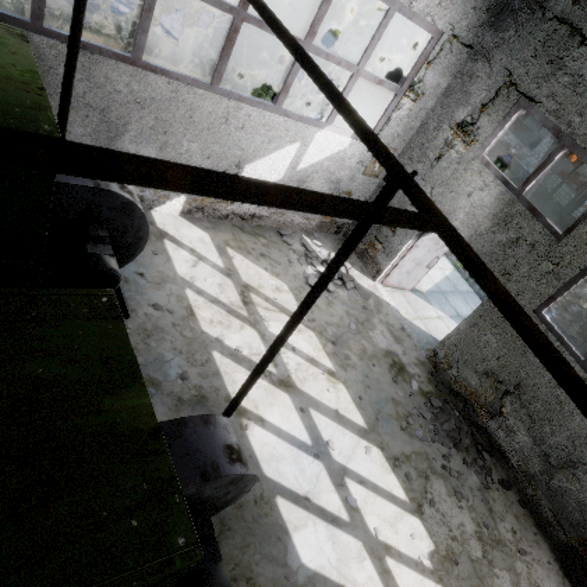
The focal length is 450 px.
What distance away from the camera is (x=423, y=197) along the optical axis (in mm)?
3498

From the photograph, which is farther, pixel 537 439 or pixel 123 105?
pixel 537 439

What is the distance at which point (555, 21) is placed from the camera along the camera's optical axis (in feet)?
27.8

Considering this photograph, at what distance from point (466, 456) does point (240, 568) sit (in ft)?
17.8

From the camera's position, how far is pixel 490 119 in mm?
9394

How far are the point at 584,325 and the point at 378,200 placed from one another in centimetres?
1737

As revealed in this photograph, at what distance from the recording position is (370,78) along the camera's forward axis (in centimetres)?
926

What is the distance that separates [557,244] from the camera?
27.1 ft

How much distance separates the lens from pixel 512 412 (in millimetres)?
8768

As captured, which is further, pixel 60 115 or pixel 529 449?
pixel 529 449

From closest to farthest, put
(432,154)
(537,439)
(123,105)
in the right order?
(123,105), (537,439), (432,154)

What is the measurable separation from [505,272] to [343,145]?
14.6 ft

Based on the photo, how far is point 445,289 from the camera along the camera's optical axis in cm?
1383

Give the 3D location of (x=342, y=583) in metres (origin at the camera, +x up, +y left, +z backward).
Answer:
(-3.95, -0.66, -5.64)

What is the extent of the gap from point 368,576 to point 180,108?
7.97 meters

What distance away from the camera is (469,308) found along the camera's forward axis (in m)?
13.7

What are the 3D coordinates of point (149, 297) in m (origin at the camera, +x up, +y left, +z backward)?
(-0.11, 2.40, -7.69)

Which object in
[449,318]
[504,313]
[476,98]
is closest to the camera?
[504,313]

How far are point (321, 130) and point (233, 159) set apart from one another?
195 centimetres

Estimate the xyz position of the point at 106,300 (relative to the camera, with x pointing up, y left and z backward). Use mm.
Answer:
(-71, 1362, -3361)

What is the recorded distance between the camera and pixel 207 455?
4.00m

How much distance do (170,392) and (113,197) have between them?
2.79 meters

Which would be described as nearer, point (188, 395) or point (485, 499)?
point (188, 395)
